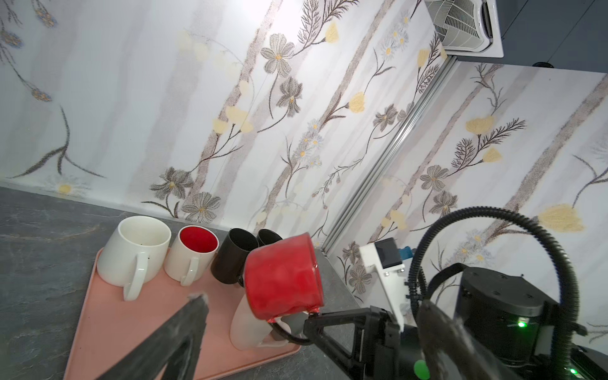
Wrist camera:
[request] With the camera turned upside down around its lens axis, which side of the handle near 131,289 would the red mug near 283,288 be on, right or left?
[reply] Left.
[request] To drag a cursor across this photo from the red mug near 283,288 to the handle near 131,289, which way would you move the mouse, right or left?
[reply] Left.
